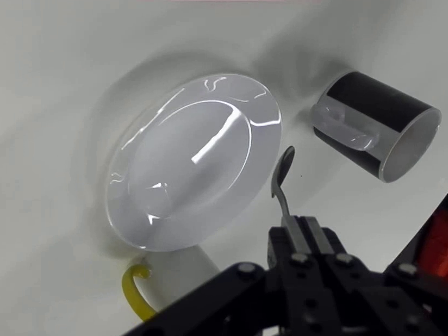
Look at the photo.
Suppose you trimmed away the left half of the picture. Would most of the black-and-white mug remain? yes
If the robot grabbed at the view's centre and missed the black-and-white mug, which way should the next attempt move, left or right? right
